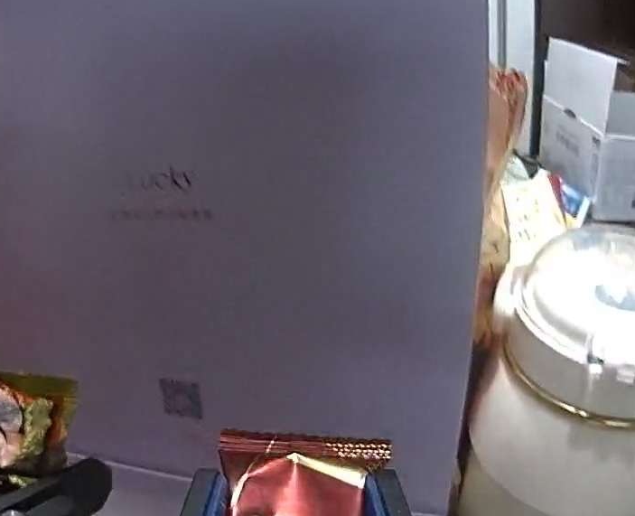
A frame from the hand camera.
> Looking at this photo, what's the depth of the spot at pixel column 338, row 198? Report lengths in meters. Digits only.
0.177
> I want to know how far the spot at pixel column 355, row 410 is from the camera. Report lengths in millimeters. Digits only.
201
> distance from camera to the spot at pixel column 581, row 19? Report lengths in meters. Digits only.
3.075
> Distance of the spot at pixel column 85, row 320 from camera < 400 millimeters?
yes
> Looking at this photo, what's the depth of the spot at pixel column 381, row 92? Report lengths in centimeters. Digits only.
16.3
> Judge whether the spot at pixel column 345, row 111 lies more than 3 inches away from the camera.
yes
